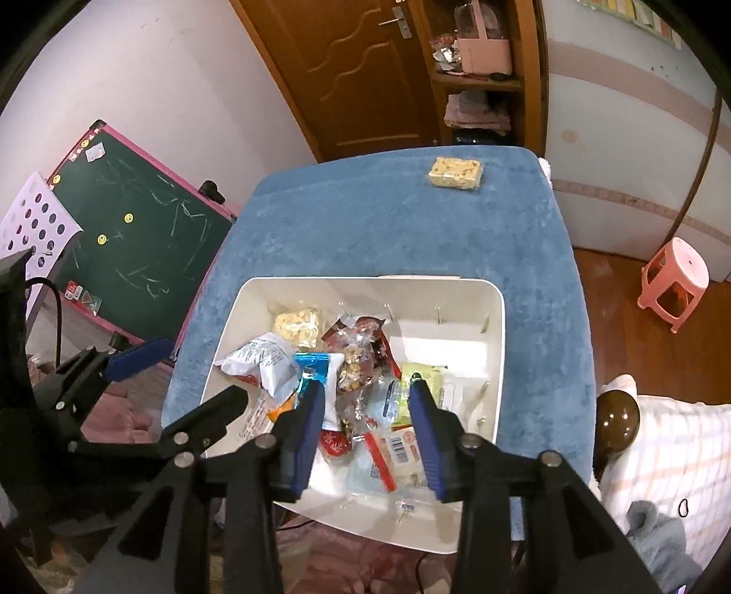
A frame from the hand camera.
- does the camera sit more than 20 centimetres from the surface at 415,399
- No
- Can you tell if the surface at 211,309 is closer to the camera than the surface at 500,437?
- No
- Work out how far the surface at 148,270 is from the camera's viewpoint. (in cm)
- The distance from the camera to the surface at 148,270 is 61.6 centimetres.
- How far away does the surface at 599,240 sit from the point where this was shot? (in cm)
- In camera coordinates, the surface at 599,240 has a depth of 88.8 centimetres.
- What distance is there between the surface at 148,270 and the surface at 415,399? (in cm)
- The distance from the surface at 148,270 to the surface at 415,399 is 83.7 centimetres.
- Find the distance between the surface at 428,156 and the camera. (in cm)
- The photo places the surface at 428,156 at a depth of 49.6 centimetres.
